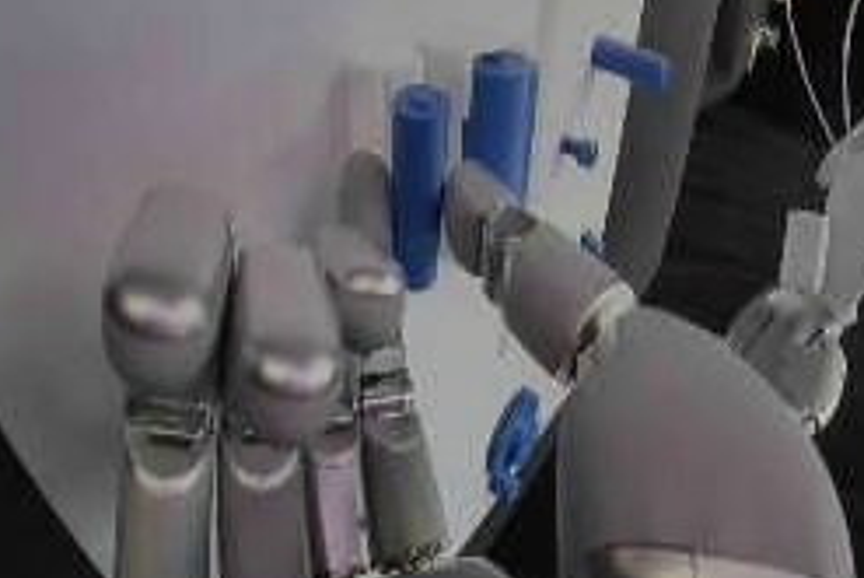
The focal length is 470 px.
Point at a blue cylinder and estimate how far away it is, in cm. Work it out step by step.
Position in the image: (498, 134)
Opposite edges: (468, 118), (534, 126)
Apparent span = sqrt((534 - 468)**2 + (126 - 118)**2) = 66 px
Actual span ~ 2.2 cm
Depth = focal length * actual span / apparent span = 470 * 2.2 / 66 = 15.7 cm
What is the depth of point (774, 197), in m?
1.811
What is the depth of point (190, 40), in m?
0.089
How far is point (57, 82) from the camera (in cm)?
6.8
